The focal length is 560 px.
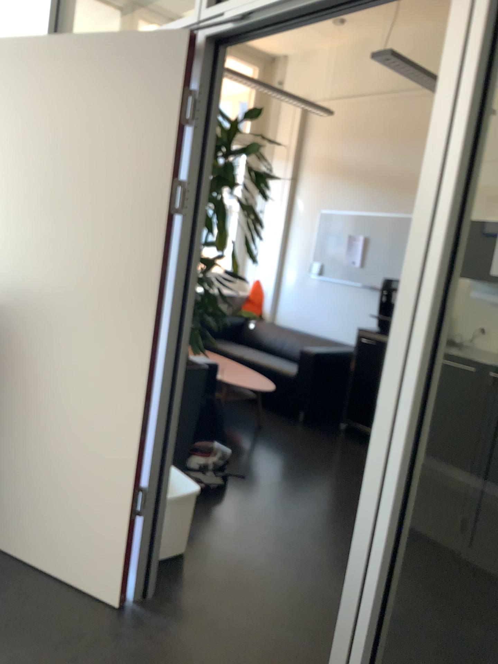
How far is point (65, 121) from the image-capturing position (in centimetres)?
210

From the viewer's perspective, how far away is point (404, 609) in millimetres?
2414

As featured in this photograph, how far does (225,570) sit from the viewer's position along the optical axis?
2.48 m

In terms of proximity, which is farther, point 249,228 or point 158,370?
point 249,228

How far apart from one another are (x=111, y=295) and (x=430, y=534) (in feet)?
7.38

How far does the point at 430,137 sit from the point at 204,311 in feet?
6.00

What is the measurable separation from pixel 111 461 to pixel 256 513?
4.04ft

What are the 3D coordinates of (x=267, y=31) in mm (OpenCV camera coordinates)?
(52, -909, 1706)

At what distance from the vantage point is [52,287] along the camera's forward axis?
7.15 ft

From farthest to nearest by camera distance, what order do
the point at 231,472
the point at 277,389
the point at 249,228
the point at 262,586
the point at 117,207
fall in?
the point at 277,389, the point at 231,472, the point at 249,228, the point at 262,586, the point at 117,207

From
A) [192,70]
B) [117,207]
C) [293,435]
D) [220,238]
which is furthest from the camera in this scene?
[293,435]

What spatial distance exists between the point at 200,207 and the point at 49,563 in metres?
1.54

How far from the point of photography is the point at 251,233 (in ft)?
9.74

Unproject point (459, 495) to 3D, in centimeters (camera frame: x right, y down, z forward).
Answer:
(123, 98, 332)

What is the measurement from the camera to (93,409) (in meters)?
2.12

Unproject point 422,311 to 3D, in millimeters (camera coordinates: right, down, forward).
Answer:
(385, -42, 1251)

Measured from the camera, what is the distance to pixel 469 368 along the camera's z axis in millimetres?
3947

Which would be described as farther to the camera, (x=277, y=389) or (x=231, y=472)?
(x=277, y=389)

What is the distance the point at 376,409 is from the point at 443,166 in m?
0.57

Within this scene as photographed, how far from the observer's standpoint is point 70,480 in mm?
2197

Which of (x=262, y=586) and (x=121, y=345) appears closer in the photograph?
(x=121, y=345)

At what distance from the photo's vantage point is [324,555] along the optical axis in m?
2.72

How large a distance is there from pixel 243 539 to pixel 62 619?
3.25 ft
